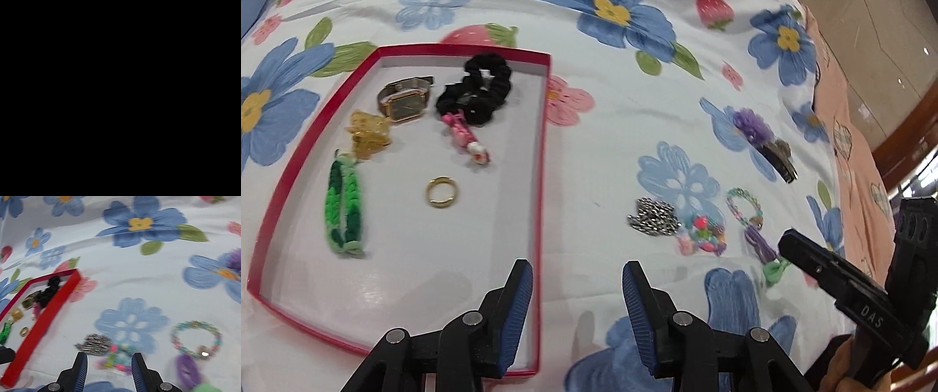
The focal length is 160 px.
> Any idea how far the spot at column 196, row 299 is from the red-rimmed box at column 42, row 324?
26 centimetres
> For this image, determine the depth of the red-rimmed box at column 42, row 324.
26 centimetres
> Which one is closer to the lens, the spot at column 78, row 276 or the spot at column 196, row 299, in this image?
the spot at column 196, row 299
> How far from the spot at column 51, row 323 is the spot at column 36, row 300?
11 centimetres
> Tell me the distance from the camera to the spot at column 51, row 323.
28 centimetres
